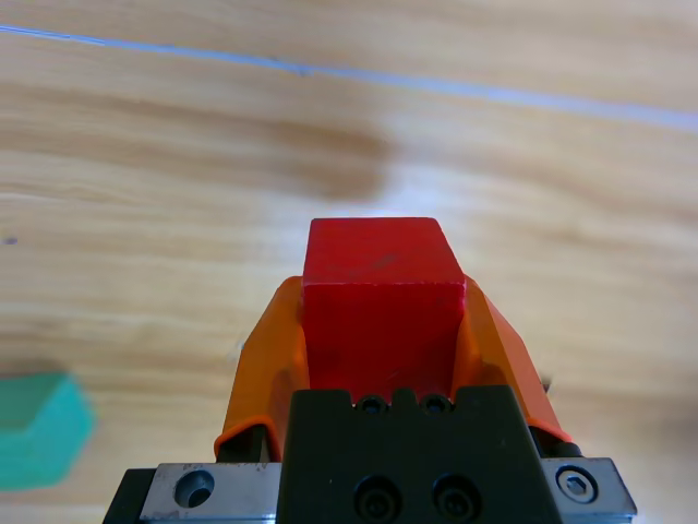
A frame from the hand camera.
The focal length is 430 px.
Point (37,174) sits 184 mm from the camera.
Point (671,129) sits 193 mm from the camera.
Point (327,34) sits 167 mm from the camera.
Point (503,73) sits 178 mm from the camera.
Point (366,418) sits 75 mm from the camera.
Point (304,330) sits 109 mm from the camera.
